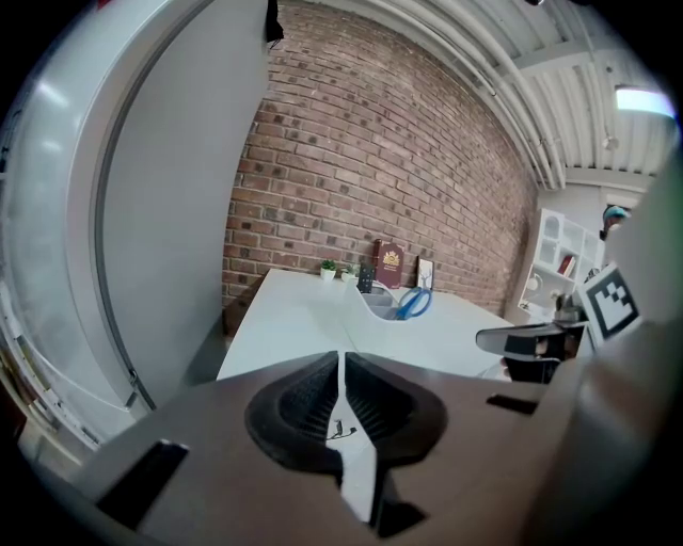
**what depth is the container located at x=379, y=302 at
Measure in mm. Roughly is fine.**
355 millimetres.

